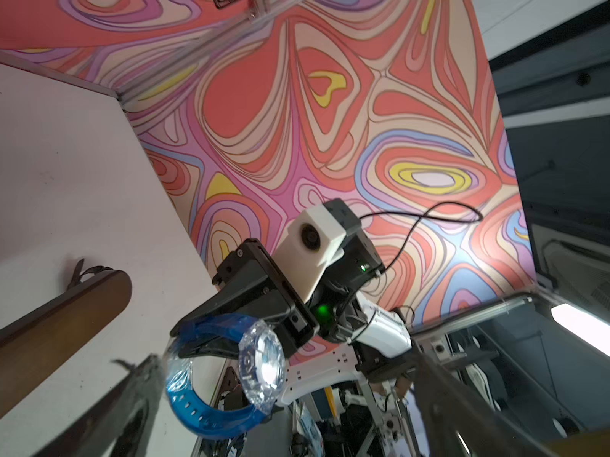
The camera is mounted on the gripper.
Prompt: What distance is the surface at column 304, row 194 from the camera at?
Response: I'd estimate 0.767 meters.

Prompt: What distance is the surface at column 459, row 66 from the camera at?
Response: I'd estimate 0.676 meters.

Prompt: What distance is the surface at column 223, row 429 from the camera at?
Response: I'd estimate 0.149 meters.

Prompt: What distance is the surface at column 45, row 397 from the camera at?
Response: I'd estimate 0.286 meters.

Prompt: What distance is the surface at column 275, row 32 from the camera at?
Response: I'd estimate 0.669 meters.

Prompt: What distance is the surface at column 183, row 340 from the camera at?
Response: I'd estimate 0.151 meters.

